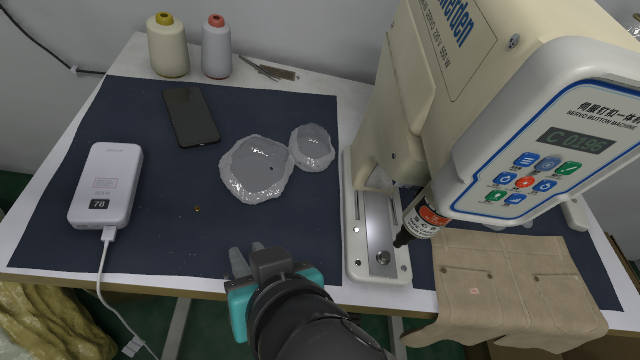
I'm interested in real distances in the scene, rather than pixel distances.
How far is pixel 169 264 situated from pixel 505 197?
1.429 ft

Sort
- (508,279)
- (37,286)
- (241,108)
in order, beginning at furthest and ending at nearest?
1. (37,286)
2. (241,108)
3. (508,279)

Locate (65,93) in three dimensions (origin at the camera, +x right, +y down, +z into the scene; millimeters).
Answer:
(-745, -253, 938)

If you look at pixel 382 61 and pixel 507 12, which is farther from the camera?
pixel 382 61

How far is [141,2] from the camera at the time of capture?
0.730m

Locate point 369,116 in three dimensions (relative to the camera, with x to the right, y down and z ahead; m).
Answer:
(0.087, -0.111, 0.560)

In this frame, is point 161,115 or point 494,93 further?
point 161,115

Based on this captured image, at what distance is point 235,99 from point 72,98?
61.2 cm

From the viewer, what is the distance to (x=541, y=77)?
19.7 centimetres

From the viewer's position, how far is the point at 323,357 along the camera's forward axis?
0.166 meters

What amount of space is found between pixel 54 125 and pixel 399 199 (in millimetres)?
1123

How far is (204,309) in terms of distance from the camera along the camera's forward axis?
1.124m

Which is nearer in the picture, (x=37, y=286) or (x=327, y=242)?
(x=327, y=242)

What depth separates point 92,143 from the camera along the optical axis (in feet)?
1.799

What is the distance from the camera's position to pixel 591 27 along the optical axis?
232 mm

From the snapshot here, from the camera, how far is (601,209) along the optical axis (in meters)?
1.386

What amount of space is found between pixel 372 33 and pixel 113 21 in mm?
622

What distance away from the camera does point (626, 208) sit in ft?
4.515

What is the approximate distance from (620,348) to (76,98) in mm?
1992

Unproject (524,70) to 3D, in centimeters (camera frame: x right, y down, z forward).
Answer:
(13.5, -7.2, 21.1)

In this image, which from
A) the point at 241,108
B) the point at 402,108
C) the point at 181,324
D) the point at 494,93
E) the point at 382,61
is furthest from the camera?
the point at 181,324

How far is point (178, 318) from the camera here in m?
1.035

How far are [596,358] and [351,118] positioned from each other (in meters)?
1.351
